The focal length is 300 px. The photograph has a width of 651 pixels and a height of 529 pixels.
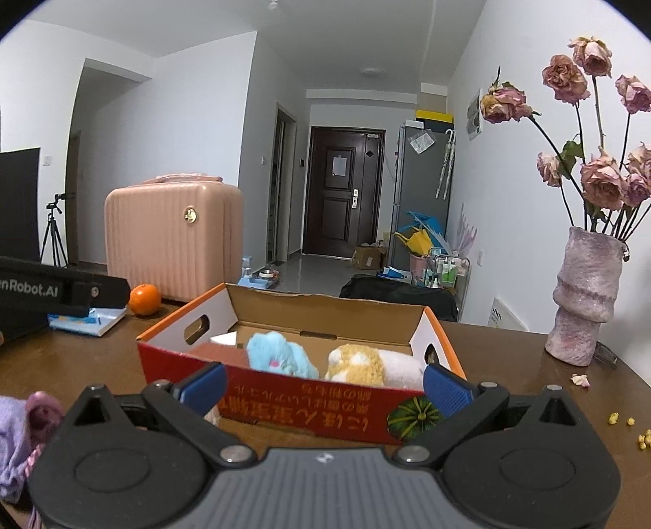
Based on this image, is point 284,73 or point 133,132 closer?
point 133,132

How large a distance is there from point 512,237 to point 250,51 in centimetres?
280.4

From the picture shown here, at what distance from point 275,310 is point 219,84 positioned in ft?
9.650

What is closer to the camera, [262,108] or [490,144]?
[490,144]

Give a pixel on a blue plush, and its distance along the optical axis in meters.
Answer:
(280,358), 0.290 meters

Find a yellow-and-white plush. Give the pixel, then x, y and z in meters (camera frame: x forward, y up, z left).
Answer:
[365, 366], at (0.300, -0.074, -0.040)

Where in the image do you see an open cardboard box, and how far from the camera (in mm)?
(285, 401), 256 mm

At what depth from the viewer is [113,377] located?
304mm

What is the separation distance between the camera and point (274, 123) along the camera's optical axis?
3078 mm

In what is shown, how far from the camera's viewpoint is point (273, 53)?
2.542 m

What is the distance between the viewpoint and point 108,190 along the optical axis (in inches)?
113.29

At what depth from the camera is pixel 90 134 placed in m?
2.699

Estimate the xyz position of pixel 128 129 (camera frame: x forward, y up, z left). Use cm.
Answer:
(261.1, 194.4, 233.4)

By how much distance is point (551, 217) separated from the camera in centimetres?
84.6

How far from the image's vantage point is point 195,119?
2465 millimetres

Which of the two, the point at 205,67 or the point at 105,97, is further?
the point at 105,97

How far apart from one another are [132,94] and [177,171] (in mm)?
1404

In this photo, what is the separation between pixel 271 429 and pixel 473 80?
2618mm

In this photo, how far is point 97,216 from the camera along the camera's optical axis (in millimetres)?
3023

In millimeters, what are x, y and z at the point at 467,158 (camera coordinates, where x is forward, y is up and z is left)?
(2062, 1080, -1130)
